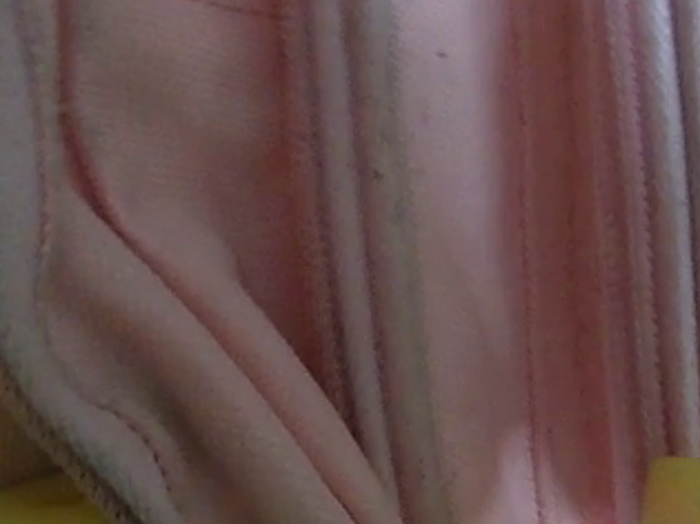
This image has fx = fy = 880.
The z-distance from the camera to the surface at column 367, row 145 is 3 in.
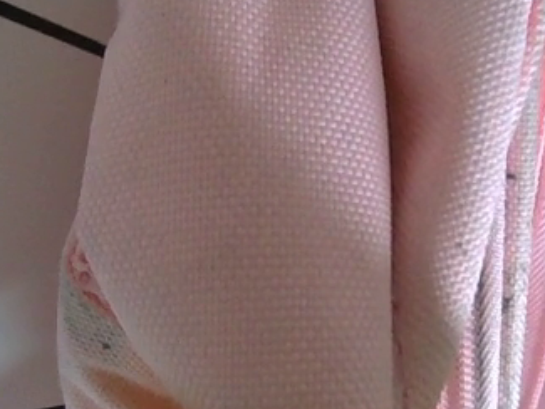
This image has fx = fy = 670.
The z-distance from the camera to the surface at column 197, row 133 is 3 in.
